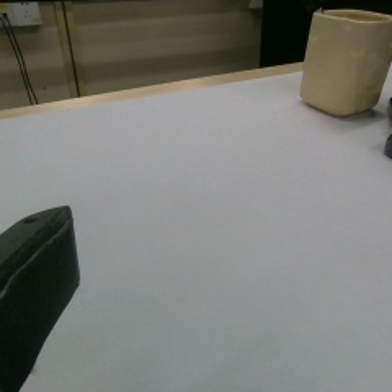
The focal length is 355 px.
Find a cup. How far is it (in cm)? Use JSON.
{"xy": [350, 58], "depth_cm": 38.5}
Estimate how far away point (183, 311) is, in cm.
19.7
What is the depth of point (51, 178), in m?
0.300
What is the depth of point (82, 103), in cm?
49.0
